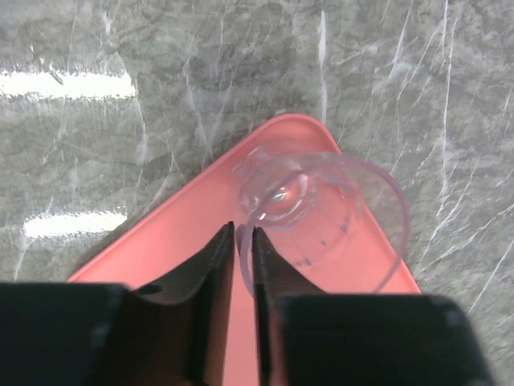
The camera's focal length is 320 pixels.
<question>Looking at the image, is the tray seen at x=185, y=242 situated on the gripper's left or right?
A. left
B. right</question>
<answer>A.</answer>
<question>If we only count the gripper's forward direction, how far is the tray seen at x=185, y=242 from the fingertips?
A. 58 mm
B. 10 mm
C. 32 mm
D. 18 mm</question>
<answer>C.</answer>
